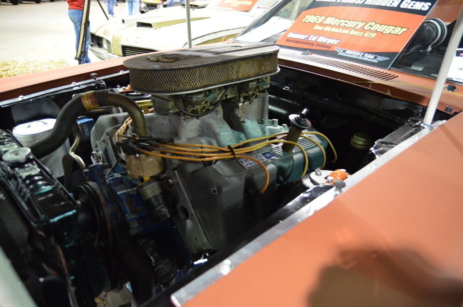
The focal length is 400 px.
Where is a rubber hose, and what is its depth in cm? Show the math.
Pixel: (78, 110)
Edges: (30, 146), (134, 101)
Apparent size = √((134 − 30)² + (146 − 101)²) = 113 px
Physical size ≈ 29.3 cm
Depth = focal length × physical size ÷ apparent size = 400 × 29.3 ÷ 113 = 103.7 cm
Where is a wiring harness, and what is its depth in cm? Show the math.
Pixel: (219, 150)
Edges: (117, 143), (335, 154)
Apparent size = √((335 − 117)² + (154 − 143)²) = 218 px
Physical size ≈ 58.9 cm
Depth = focal length × physical size ÷ apparent size = 400 × 58.9 ÷ 218 = 108.1 cm
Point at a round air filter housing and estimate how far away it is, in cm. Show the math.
Pixel: (201, 67)
Edges: (130, 77), (276, 58)
Apparent size = √((276 − 130)² + (77 − 58)²) = 147 px
Physical size ≈ 39.3 cm
Depth = focal length × physical size ÷ apparent size = 400 × 39.3 ÷ 147 = 106.9 cm
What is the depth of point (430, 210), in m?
0.79
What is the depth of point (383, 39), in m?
1.44
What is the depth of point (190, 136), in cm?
112.8
